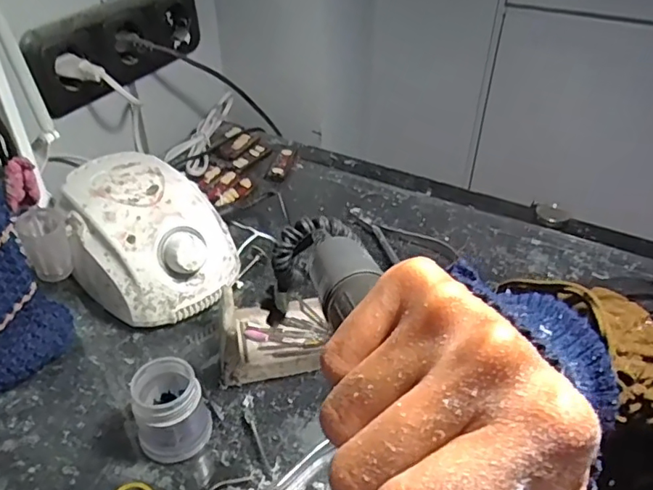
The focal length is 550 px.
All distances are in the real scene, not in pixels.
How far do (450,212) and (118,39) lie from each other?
369 millimetres

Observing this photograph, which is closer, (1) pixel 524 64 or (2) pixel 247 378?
(2) pixel 247 378

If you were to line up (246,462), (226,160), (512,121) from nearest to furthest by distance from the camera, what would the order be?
1. (246,462)
2. (226,160)
3. (512,121)

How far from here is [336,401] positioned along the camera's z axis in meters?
0.152

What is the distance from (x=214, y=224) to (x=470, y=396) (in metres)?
0.331

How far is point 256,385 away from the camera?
379 mm

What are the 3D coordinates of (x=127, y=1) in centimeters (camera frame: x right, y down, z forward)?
(-19.7, -24.1, 54.2)

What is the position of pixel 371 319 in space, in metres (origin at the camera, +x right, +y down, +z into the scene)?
(0.013, 0.021, 0.157)

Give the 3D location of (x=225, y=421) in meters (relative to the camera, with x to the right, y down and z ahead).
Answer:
(-0.066, 0.115, 0.356)

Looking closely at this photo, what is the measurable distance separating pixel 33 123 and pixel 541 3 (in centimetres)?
53.0

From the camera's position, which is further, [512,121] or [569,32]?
[512,121]

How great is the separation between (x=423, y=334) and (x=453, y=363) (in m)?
0.014

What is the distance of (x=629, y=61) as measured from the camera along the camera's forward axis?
0.671 metres

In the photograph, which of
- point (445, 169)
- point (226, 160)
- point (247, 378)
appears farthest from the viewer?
point (445, 169)

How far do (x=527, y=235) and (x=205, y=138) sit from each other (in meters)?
0.364

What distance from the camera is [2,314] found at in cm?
34.5

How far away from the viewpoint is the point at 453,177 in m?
1.007

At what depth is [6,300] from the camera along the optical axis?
346 millimetres

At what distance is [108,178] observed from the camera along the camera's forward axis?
0.428 m

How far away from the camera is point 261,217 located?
0.534 meters

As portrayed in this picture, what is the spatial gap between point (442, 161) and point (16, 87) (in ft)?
2.370

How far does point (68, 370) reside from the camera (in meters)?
0.387
